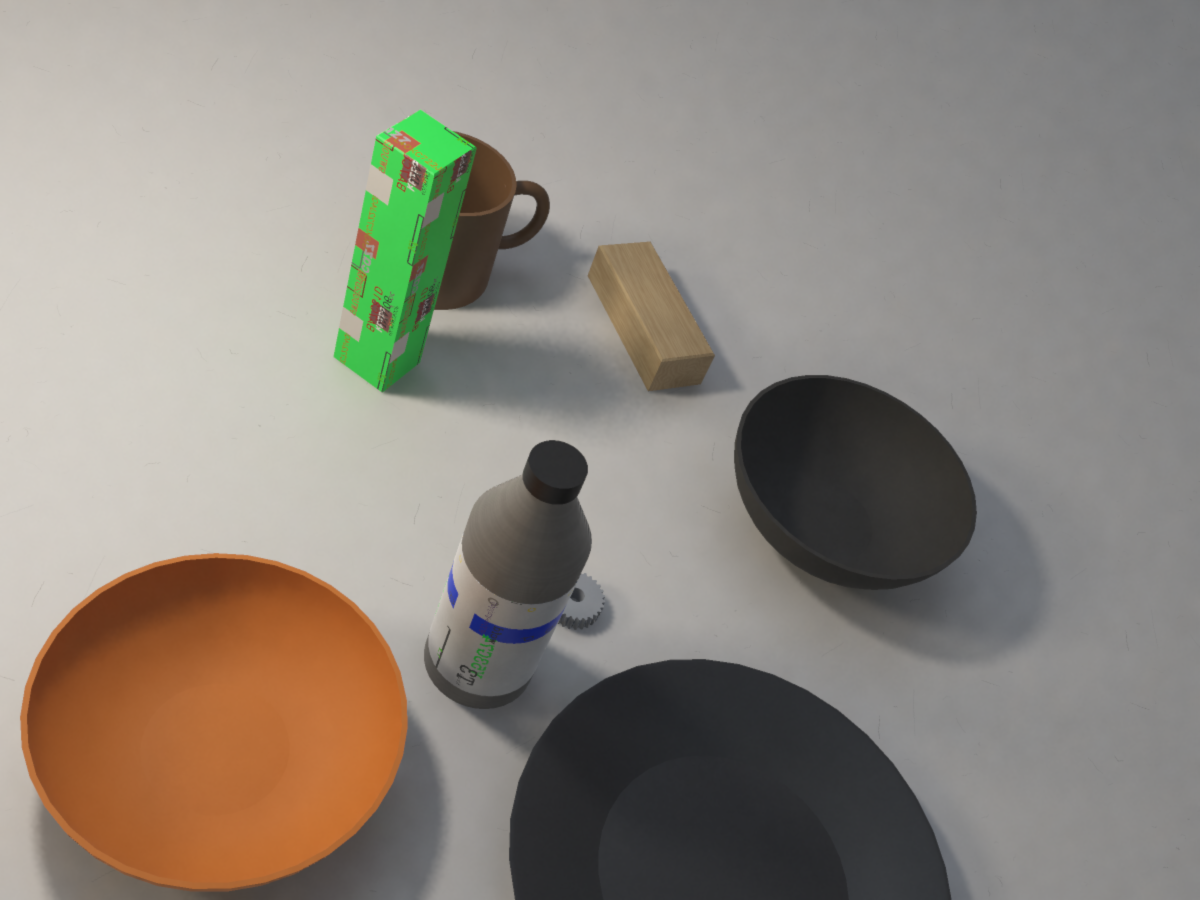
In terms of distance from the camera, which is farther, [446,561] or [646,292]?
[646,292]

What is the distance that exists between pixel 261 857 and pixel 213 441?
0.278 m

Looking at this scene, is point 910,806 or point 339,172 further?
point 339,172

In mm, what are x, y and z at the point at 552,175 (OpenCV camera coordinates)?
(-38, -221, 1111)

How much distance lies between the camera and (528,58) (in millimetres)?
1204

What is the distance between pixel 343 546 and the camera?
83.1 centimetres

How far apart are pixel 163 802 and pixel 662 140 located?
2.335 feet

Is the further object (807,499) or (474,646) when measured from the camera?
(807,499)

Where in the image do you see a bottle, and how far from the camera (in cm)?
(510, 580), 69.2 cm

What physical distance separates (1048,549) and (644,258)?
1.189ft

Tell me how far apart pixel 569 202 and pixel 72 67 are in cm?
38.7

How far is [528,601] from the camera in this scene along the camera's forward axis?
2.311ft

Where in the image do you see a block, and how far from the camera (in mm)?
(650, 316), 985 mm

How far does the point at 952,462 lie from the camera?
0.948 meters

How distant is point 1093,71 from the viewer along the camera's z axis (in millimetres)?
1477

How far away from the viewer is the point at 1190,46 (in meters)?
1.580

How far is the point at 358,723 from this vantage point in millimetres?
740

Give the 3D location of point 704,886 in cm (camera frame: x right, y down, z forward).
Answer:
(5.7, 23.8, 75.2)

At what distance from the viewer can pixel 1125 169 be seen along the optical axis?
1.366 m
